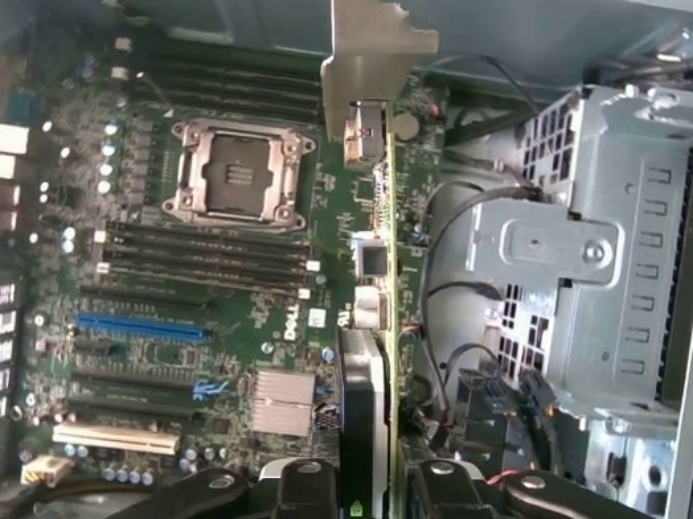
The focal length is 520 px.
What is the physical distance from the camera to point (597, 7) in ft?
0.837

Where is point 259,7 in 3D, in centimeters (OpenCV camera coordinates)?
(-5.2, -15.2, 31.6)

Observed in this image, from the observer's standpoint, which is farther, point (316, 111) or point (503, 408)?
point (316, 111)

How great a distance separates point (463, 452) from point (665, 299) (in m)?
0.151

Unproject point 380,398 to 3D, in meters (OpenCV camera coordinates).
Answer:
(0.008, 0.035, 0.130)

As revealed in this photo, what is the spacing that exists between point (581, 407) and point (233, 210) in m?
0.254

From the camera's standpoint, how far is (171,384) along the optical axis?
37.1 cm

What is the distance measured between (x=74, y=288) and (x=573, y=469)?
353 millimetres

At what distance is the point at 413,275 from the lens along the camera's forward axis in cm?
38.2

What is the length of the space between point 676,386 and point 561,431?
0.071 m

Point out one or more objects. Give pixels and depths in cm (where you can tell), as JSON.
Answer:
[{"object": "gpu", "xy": [365, 374], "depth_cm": 13.5}, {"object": "bracket", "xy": [374, 48]}, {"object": "drive cage", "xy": [583, 268], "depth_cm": 30.5}]

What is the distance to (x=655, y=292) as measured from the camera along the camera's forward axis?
1.004 feet

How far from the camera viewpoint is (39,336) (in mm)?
371

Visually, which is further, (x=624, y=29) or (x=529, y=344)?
(x=529, y=344)

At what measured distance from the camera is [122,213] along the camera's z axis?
0.372 m

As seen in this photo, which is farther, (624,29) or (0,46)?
(0,46)

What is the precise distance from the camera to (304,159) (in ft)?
1.241

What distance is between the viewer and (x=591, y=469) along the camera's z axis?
305mm
